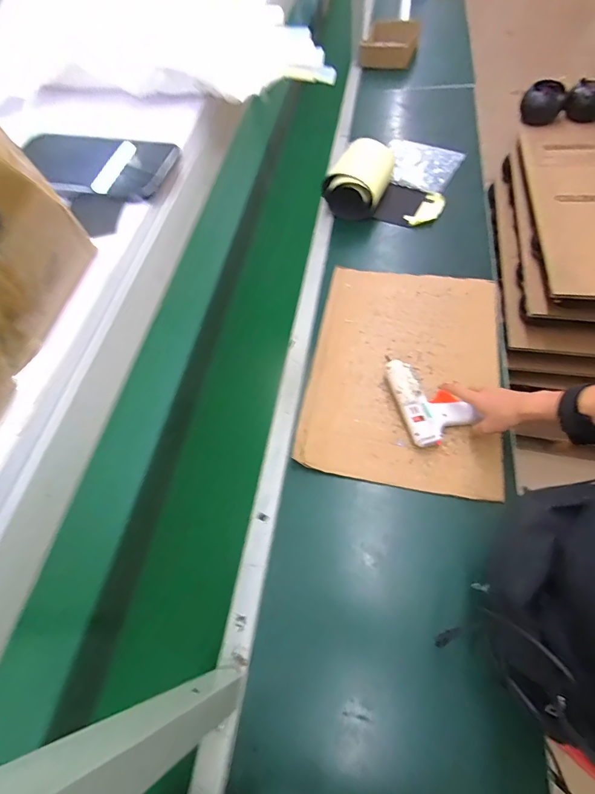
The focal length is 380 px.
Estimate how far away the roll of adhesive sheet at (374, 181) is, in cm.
101.2
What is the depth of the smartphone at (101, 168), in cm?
31.1
